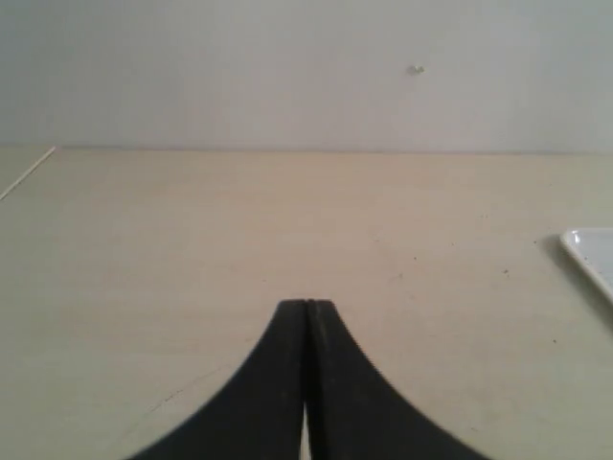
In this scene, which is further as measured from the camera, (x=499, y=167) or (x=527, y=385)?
(x=499, y=167)

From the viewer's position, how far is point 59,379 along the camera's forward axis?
0.348 meters

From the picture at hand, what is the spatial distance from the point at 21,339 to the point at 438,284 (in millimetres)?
358

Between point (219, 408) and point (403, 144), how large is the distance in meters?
0.675

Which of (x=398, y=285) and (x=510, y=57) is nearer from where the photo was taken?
(x=398, y=285)

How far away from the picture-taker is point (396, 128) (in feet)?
2.294

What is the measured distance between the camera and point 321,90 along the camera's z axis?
665 mm

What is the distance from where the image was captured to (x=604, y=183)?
61.8 cm

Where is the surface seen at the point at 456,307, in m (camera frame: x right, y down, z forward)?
(0.133, 0.086, 0.414)

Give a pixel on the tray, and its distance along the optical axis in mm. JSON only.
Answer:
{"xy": [593, 251], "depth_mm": 484}

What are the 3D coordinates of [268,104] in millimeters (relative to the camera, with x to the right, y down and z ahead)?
(-52, -149, 676)

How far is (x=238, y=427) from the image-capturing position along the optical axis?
0.065 meters

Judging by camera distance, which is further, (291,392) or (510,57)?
(510,57)

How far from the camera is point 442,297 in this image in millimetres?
425

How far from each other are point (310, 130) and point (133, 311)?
38.9 cm

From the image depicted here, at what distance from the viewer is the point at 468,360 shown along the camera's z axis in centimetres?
36.4

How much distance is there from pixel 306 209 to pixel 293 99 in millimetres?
194

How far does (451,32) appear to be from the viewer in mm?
624
